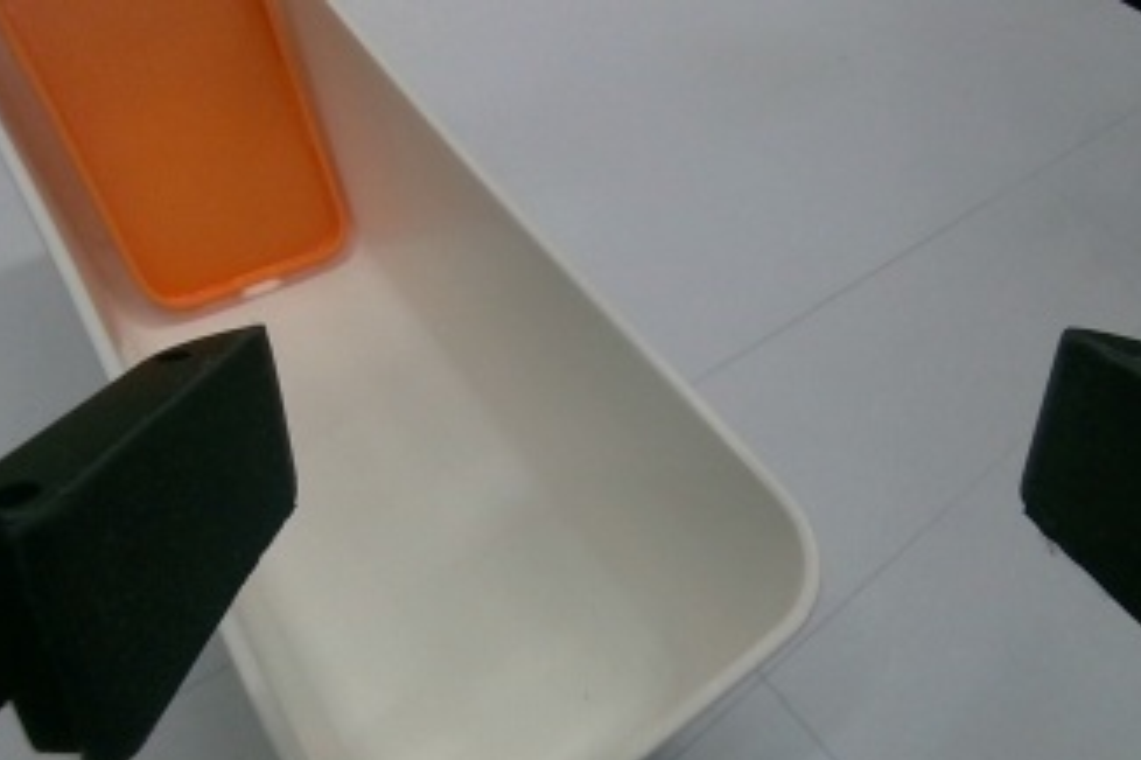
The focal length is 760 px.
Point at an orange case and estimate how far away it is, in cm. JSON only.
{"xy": [162, 78], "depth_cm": 23.9}
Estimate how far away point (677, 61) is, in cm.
40.6
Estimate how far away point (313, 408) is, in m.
0.252
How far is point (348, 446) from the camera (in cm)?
24.6
